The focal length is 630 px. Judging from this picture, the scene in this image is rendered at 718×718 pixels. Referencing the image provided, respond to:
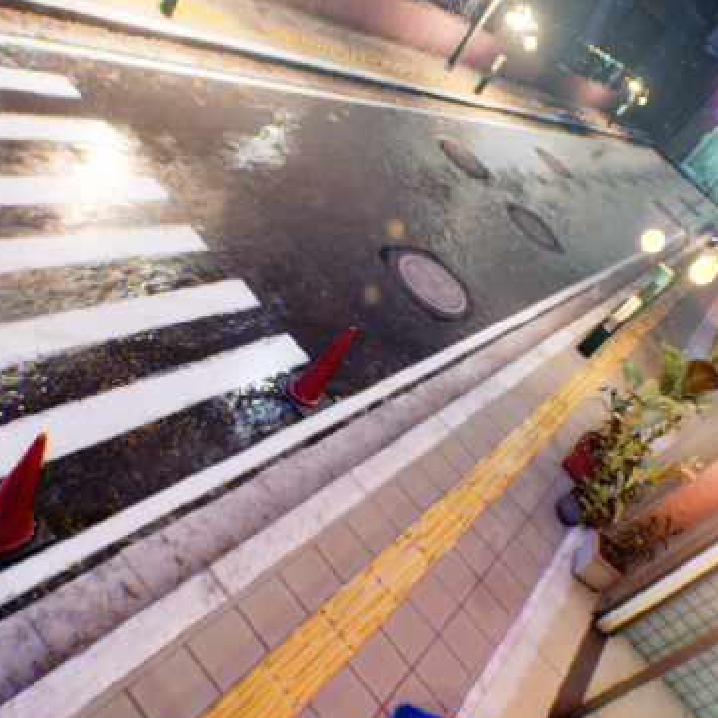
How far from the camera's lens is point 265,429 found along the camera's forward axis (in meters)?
5.12

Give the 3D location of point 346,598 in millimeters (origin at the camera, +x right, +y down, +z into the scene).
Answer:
(-51, 1538, 4206)

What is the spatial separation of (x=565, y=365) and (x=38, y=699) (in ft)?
22.3

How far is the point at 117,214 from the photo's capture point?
5.92 m

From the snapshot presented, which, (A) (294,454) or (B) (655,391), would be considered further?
(B) (655,391)

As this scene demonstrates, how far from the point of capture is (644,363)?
989 centimetres

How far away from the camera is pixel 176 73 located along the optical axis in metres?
8.35

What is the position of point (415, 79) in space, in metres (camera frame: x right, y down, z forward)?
(1.33, -6.35, 13.98)

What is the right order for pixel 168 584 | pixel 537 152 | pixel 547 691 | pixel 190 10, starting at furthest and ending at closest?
1. pixel 537 152
2. pixel 190 10
3. pixel 547 691
4. pixel 168 584

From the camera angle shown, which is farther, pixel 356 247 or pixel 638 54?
pixel 638 54

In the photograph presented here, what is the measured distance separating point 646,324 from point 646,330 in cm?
29

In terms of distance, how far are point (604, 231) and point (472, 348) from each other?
9438mm

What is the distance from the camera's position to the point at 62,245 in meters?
5.32

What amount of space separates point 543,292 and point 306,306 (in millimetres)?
5180

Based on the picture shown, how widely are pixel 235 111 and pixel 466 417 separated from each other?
17.2 feet

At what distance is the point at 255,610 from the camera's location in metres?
3.86

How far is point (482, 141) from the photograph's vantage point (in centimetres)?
1449

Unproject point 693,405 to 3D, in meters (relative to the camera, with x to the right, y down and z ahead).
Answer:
(3.37, 0.46, 5.96)

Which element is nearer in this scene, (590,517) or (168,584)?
(168,584)

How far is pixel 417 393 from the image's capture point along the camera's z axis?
6437 millimetres

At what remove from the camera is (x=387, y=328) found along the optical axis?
6.97 meters

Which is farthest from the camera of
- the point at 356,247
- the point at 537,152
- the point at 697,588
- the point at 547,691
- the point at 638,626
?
the point at 537,152

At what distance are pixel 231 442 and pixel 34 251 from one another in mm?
2103
